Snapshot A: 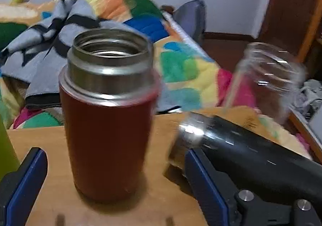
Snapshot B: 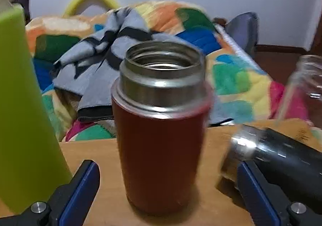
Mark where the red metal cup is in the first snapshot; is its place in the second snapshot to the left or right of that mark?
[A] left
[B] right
B

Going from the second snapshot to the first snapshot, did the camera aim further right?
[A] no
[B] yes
B

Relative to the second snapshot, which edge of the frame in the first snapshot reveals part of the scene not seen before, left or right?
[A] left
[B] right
B

